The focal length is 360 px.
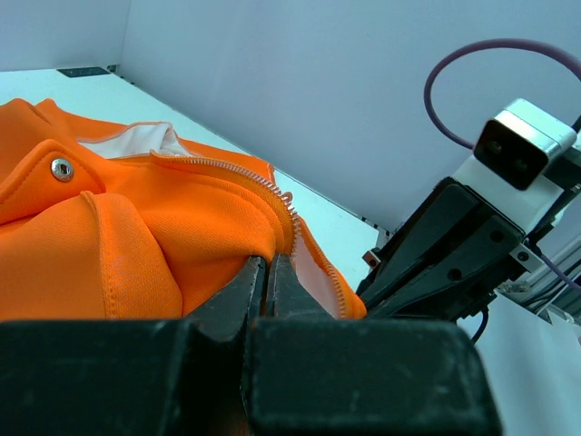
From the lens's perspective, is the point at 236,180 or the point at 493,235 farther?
the point at 493,235

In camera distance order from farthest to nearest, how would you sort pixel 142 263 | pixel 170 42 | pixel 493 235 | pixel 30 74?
pixel 170 42 > pixel 30 74 > pixel 493 235 > pixel 142 263

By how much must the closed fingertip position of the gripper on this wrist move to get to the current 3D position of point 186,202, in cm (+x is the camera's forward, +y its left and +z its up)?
(1.5, 4.0, 2.6)

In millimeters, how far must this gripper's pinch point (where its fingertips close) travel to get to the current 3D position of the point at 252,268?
28

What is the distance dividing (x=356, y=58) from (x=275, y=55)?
6.30 inches

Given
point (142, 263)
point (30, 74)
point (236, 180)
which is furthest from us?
point (30, 74)

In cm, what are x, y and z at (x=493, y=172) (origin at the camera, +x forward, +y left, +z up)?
(22.9, -13.6, 3.2)

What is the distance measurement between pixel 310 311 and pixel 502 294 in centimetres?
82.0

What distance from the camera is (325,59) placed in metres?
0.680

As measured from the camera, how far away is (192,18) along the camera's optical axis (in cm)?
72.6

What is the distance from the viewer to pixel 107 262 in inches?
5.45

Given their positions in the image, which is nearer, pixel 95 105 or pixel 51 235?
pixel 51 235

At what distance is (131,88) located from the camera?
74.4 centimetres

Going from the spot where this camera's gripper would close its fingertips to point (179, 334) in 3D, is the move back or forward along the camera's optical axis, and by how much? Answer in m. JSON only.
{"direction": "back", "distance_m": 0.112}

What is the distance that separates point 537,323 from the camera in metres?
0.702

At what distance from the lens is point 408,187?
0.736 m

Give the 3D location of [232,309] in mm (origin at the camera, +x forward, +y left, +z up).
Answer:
(87, 12, -21)

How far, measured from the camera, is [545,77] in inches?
22.95

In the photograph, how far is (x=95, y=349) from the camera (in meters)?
0.033

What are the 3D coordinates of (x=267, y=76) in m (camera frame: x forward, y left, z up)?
(0.728, 0.034, 0.296)

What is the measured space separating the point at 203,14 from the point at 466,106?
54.1 centimetres

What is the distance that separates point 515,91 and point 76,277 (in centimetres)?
70.7

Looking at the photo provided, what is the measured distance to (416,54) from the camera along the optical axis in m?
0.629

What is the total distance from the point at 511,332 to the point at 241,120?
67.5cm

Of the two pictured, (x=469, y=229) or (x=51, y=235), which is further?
(x=469, y=229)

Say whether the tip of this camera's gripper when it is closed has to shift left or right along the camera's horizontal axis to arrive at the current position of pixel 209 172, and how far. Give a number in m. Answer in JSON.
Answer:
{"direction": "left", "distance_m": 0.030}

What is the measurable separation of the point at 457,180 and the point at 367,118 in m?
0.497
